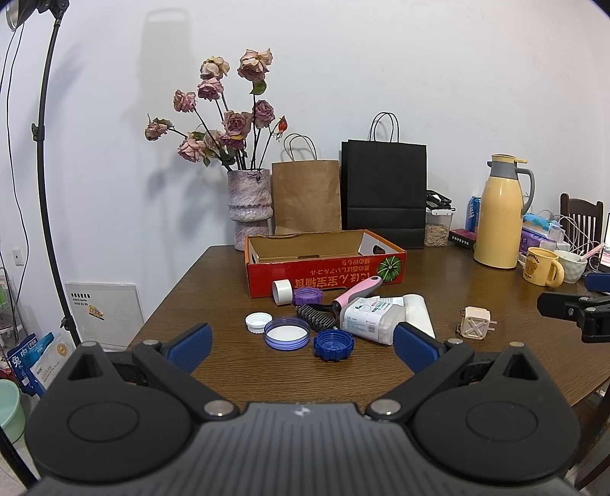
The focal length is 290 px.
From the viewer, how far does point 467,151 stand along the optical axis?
0.881 metres

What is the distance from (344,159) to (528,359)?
81.2cm

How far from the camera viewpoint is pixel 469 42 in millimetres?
743

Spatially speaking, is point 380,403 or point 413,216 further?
point 413,216

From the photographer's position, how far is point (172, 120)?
80.8 cm

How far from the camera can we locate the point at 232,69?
30.31 inches

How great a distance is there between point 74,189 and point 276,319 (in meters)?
1.031

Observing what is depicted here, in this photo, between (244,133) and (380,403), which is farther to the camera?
(244,133)

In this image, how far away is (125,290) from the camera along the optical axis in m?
0.968

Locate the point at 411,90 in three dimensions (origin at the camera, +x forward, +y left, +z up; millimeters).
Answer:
(812, -374, 567)

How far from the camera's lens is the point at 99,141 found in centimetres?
80.1

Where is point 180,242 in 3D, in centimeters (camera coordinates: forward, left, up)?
(93.5, 43.3, 4.4)

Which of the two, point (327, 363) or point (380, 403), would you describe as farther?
point (327, 363)

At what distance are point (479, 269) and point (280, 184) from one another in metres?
0.629

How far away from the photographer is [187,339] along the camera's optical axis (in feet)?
0.368

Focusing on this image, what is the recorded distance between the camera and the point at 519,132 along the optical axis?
0.856 meters

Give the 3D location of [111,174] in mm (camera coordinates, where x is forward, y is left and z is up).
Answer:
(845, 707, 293)

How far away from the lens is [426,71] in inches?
31.04

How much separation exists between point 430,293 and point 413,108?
2.162 feet

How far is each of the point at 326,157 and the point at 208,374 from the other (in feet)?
2.445

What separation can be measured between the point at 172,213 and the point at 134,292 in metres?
0.366

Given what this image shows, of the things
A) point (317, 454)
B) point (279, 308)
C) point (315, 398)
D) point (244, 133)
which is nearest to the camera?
point (317, 454)

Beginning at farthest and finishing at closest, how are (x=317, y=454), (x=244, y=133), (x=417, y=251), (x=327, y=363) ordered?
(x=417, y=251), (x=244, y=133), (x=327, y=363), (x=317, y=454)
